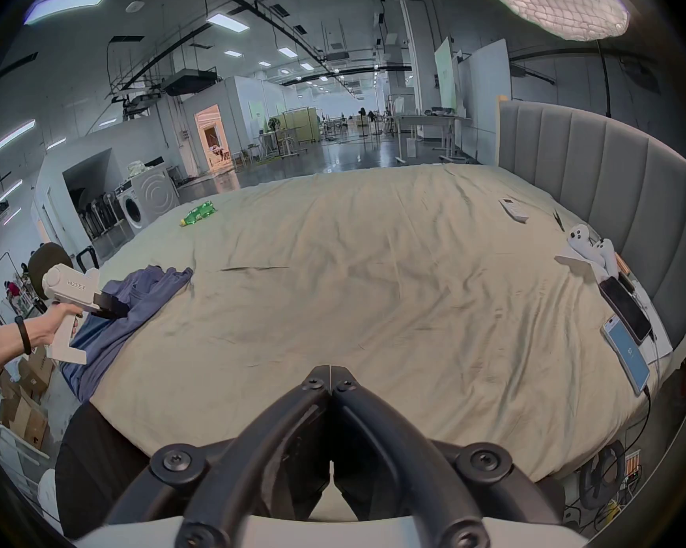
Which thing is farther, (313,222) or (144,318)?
(313,222)

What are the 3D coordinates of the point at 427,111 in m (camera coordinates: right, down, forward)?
(1.250, -2.331, 2.524)

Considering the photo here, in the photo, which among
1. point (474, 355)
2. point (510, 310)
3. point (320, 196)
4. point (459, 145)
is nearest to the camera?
point (474, 355)

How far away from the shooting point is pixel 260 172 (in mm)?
4186

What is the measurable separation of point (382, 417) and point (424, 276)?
1.038 feet

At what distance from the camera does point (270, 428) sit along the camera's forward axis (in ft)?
0.20

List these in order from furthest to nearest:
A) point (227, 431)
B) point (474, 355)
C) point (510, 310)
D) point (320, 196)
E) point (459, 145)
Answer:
point (459, 145) → point (320, 196) → point (510, 310) → point (474, 355) → point (227, 431)

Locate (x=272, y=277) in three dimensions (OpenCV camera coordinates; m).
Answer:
(-0.131, 0.007, 0.402)

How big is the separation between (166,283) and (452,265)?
60.0cm

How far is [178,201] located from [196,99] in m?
5.81

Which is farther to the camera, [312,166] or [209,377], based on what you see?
[312,166]

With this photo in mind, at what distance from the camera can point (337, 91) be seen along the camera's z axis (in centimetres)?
539.1

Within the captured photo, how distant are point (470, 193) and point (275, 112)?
7.37m

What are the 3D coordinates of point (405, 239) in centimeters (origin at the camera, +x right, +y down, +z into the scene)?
(13.0, -7.1, 44.9)

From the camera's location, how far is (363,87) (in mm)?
5266

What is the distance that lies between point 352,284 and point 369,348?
0.12 m

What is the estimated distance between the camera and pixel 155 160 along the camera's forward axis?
4797 mm

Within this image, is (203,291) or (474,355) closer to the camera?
(474,355)

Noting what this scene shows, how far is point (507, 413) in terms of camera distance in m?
0.17

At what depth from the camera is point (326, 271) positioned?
398 mm

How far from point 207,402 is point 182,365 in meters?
0.09

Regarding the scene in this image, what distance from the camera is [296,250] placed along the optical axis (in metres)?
0.47

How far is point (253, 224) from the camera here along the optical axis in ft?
2.02
